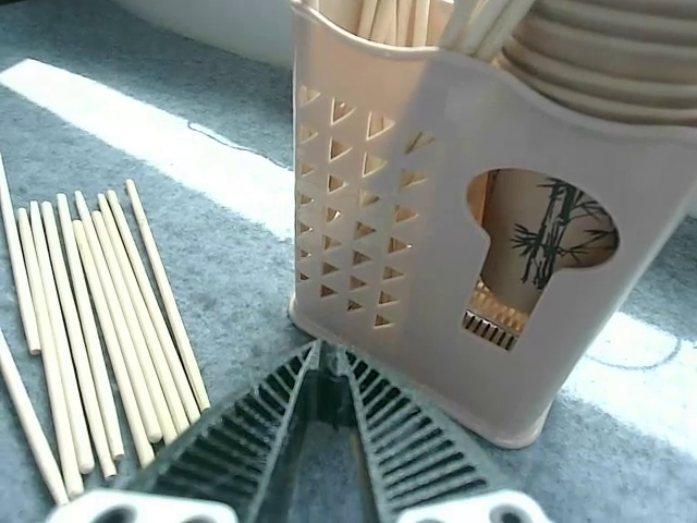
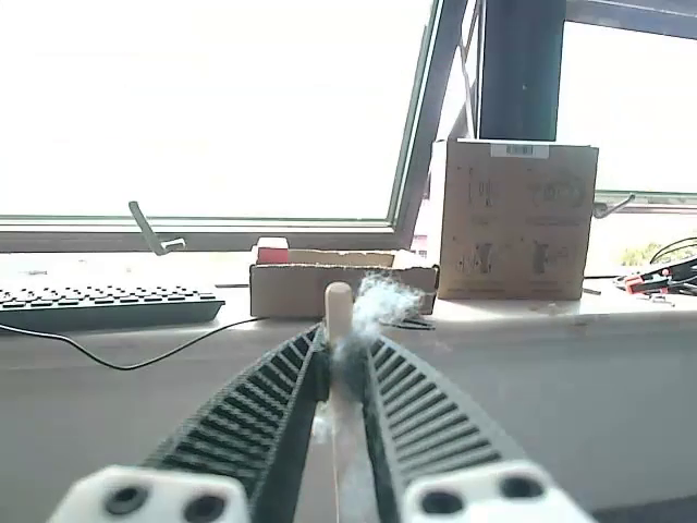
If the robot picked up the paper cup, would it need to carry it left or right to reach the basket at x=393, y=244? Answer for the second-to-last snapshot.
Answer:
Left.
